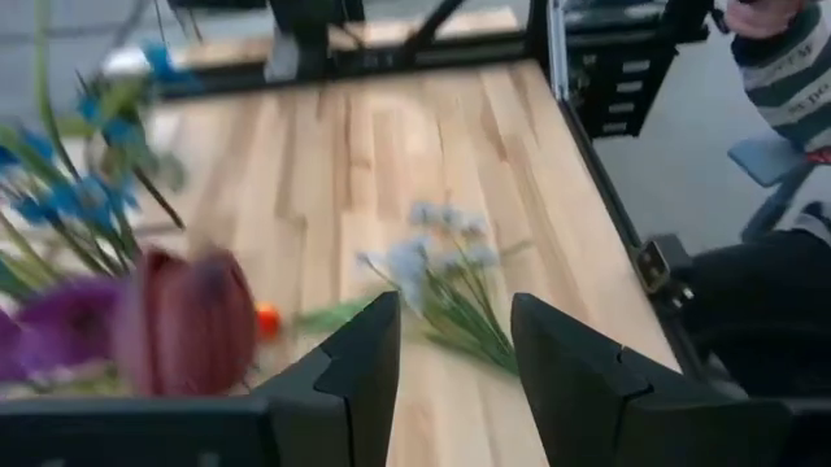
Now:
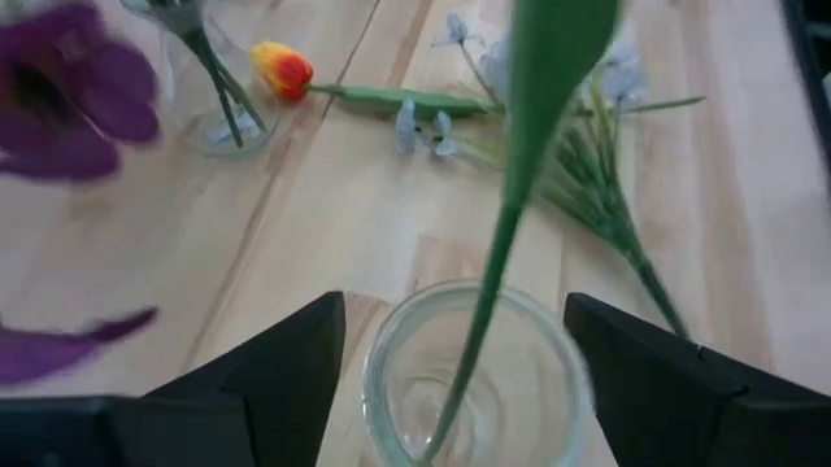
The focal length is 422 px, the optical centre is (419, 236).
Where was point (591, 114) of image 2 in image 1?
[465, 272]
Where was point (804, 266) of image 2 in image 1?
[632, 328]
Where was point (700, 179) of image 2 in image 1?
[552, 291]
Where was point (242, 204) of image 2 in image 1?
hidden
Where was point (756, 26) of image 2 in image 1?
[559, 156]
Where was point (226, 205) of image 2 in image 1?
hidden
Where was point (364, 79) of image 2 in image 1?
[314, 301]
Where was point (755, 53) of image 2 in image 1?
[564, 178]
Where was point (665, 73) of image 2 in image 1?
[510, 217]
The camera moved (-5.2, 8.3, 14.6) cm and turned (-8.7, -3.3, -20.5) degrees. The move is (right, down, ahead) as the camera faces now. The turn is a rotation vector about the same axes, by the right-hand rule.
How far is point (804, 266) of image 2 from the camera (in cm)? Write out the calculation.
Same point in image 1: (632, 328)
Lens distortion: small
Without the rotation = (632, 328) rotated by (8.7, 3.3, 20.5) degrees = (620, 337)
Shift in x = 620 - 804 = -184 px
Pixels from centre = 620 - 419 = 201 px
Depth = (focal length * move right - pixels from centre * move ahead) / shift = (422 * (-5.2) - 201 * 14.6) / (-184) = (-2194.4 - 2934.6) / (-184) = -5129 / (-184) = 27.9 cm
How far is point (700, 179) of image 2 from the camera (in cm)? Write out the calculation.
Same point in image 1: (552, 291)
Lens distortion: small
Without the rotation = (552, 291) rotated by (8.7, 3.3, 20.5) degrees = (560, 276)
Shift in x = 560 - 700 = -140 px
Pixels from centre = 560 - 419 = 141 px
Depth = (focal length * move right - pixels from centre * move ahead) / shift = (422 * (-5.2) - 141 * 14.6) / (-140) = (-2194.4 - 2058.6) / (-140) = -4253 / (-140) = 30.4 cm
